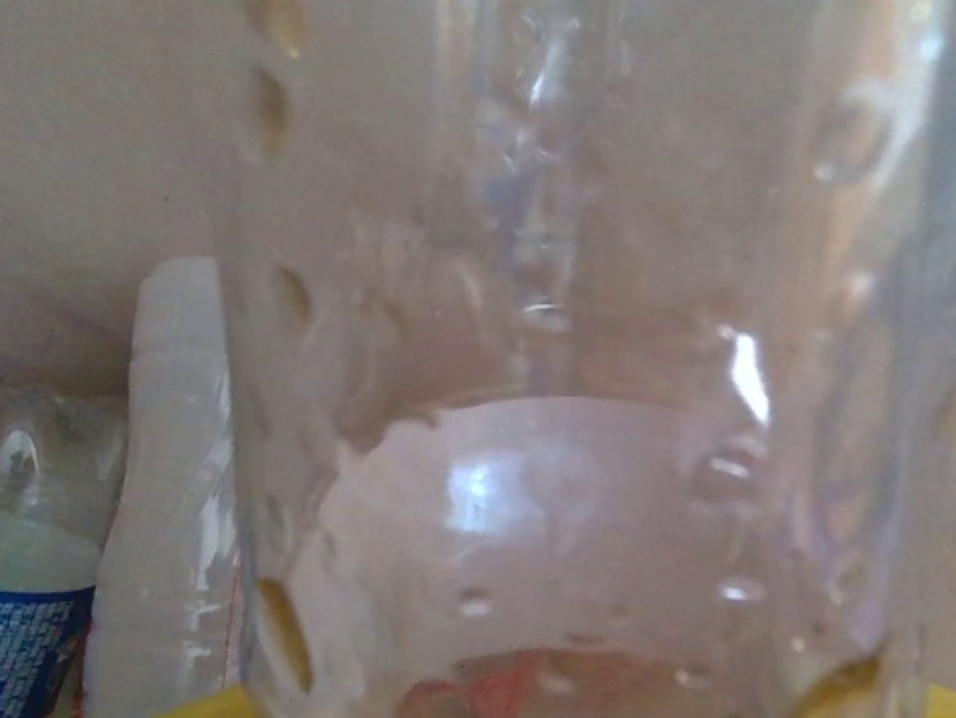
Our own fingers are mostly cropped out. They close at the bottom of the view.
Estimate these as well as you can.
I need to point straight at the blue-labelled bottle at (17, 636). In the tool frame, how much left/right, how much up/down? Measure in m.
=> left 0.135 metres and down 0.056 metres
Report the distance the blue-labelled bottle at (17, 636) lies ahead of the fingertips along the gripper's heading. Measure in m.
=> ~0.067 metres
